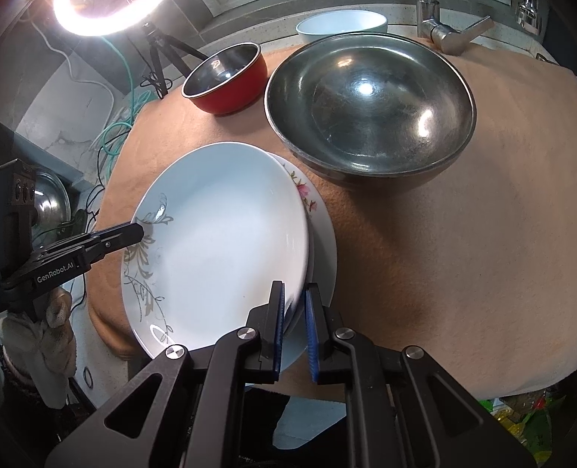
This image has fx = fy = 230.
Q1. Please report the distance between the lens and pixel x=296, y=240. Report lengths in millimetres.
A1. About 130 millimetres.

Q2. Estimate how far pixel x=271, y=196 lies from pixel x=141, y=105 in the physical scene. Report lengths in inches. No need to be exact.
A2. About 21 inches.

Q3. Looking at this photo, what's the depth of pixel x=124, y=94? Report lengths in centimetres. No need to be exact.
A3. About 49 centimetres.

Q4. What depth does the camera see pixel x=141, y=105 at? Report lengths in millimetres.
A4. About 425 millimetres.

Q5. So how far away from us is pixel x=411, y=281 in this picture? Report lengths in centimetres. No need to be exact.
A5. About 15 centimetres.

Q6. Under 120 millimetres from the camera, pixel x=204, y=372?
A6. Yes.

